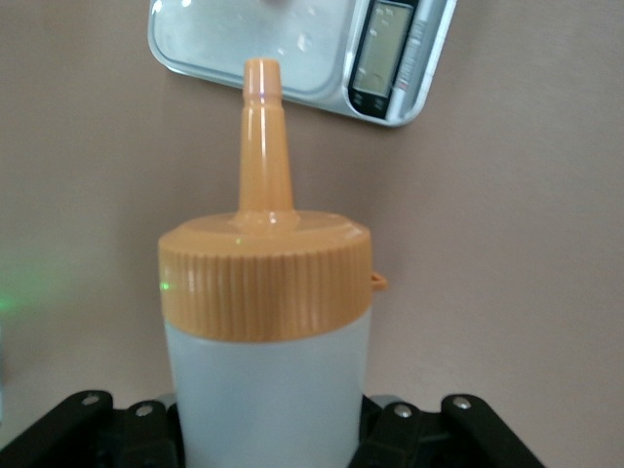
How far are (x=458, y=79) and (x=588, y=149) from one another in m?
0.094

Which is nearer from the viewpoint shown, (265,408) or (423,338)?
(265,408)

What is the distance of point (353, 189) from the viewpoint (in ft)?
0.950

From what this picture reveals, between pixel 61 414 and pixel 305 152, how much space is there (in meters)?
0.234

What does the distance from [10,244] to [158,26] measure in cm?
32.0

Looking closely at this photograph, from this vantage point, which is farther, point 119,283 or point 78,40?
point 119,283

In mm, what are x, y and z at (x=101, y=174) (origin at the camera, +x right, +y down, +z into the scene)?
(-203, -59, 358)

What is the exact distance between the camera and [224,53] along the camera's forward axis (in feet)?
0.842

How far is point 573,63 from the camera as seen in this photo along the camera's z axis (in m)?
0.230

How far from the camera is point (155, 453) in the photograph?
0.095 m

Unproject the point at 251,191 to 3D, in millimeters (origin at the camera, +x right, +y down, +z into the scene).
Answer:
(-48, -33, 286)

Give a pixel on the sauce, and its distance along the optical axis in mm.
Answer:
[265, 323], 77 mm

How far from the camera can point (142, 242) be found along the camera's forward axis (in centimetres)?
36.3

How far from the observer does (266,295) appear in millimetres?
77

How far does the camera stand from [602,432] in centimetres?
27.8

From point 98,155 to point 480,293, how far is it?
1.166 feet

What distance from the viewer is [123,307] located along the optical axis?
1.284 feet

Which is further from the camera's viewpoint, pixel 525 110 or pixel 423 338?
pixel 423 338
